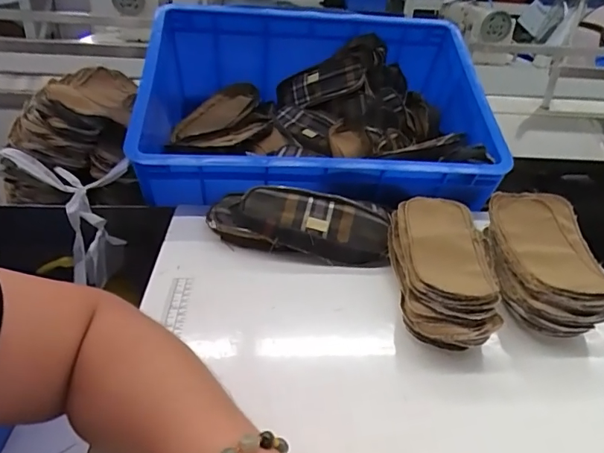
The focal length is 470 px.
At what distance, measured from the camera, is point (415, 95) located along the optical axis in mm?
874

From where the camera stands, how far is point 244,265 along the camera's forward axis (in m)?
0.536

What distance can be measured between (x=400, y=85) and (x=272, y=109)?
0.895 feet

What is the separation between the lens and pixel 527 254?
0.518m

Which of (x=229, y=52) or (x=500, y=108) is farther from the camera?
(x=500, y=108)

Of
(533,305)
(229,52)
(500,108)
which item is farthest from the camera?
(500,108)

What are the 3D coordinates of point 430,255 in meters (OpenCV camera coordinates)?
(0.136, 0.030, 0.494)

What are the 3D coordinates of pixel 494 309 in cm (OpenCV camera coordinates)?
(17.5, 7.5, 42.5)

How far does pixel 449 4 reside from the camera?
2011 millimetres

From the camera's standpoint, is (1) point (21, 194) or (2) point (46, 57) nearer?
(1) point (21, 194)

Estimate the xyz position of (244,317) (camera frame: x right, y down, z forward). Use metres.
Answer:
(-0.058, 0.091, 0.470)

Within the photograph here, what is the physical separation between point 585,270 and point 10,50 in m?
1.010

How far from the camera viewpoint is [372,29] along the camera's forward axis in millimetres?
843

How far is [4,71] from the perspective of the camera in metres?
0.899

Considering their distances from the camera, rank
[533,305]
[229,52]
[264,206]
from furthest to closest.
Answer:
[229,52] → [264,206] → [533,305]

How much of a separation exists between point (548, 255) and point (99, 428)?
1.525 ft

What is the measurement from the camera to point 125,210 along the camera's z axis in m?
0.639

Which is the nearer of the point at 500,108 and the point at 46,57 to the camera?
the point at 46,57

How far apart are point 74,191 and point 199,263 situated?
225 mm

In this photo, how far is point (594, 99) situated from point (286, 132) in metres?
0.742

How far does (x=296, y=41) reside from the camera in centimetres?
81.9

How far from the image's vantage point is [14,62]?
901 millimetres

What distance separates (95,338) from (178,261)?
22.7 centimetres
